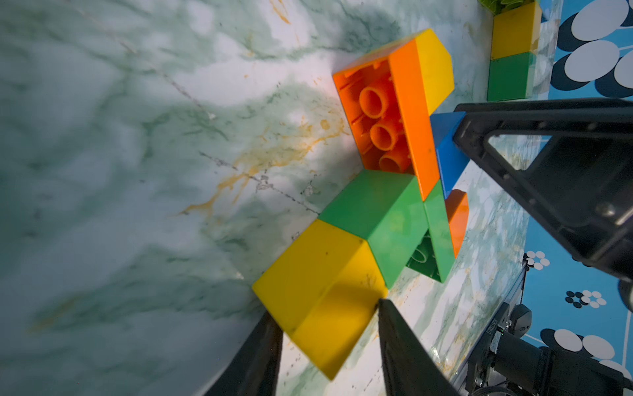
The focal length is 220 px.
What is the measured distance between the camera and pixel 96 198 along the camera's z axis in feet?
0.192

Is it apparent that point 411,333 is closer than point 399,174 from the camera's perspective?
Yes

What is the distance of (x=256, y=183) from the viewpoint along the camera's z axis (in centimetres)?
8.6

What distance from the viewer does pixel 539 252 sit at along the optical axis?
0.566m

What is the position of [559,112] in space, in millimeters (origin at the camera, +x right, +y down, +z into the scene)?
(103, -30, 98)

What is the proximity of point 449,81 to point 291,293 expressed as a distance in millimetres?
120

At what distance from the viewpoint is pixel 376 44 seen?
4.67 inches

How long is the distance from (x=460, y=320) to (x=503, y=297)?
0.857 ft

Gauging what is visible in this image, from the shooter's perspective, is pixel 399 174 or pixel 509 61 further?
pixel 509 61

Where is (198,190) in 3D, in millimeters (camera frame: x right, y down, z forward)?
(-42, 1, 73)

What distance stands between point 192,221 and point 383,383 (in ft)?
0.615

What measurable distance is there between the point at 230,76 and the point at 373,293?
3.65 inches

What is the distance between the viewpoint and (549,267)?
55.6 centimetres

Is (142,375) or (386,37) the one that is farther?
(386,37)

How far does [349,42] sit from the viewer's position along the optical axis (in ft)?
0.350

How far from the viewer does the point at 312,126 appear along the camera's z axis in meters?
0.099

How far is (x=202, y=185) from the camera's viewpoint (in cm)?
7.4

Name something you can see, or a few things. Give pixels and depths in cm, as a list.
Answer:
- green brick [376,213]: 9.2 cm
- yellow brick [308,275]: 8.3 cm
- orange oblong brick [411,113]: 9.3 cm
